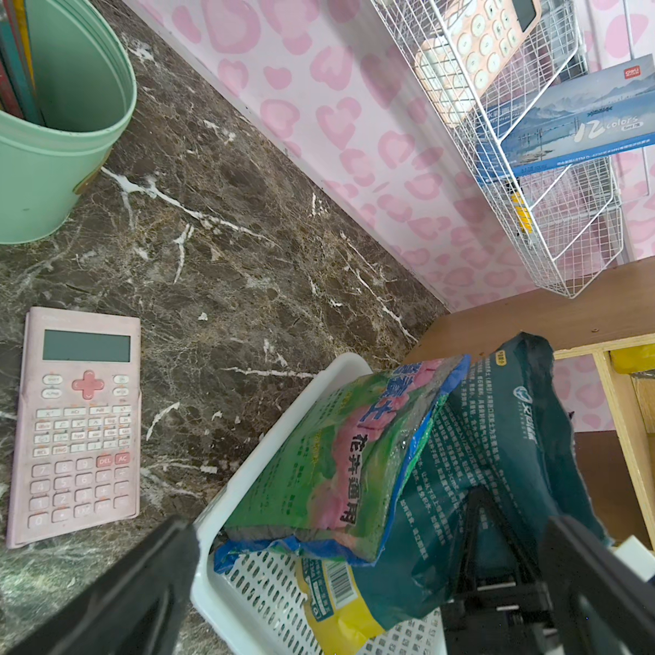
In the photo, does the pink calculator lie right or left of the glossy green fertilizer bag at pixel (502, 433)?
Left
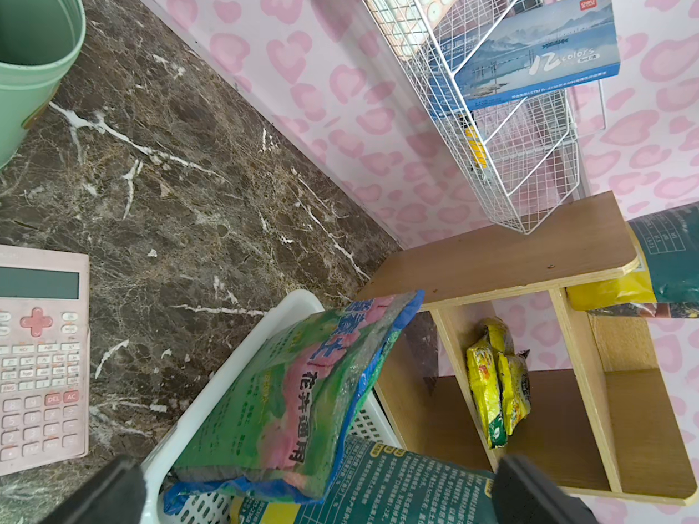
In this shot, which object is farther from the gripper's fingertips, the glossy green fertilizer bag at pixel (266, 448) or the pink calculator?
The pink calculator
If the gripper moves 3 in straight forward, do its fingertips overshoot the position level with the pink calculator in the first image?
No
